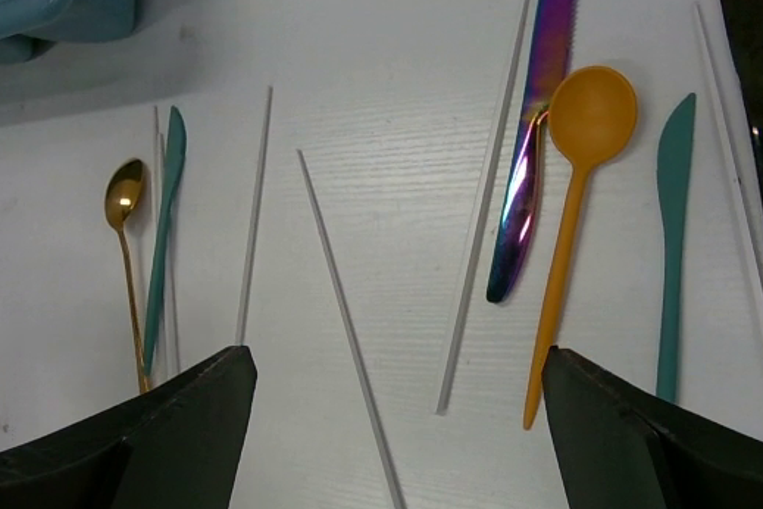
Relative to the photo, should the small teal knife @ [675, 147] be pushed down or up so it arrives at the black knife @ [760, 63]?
up
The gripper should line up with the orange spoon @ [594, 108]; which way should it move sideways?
right
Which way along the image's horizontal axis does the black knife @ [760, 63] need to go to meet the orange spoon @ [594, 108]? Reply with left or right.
left
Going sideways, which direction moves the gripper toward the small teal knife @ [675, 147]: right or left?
right
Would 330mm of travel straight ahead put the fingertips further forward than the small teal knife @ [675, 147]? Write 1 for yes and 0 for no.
1
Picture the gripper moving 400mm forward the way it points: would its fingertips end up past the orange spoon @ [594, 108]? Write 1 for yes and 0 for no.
1
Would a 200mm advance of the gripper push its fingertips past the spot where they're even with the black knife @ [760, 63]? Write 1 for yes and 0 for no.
1
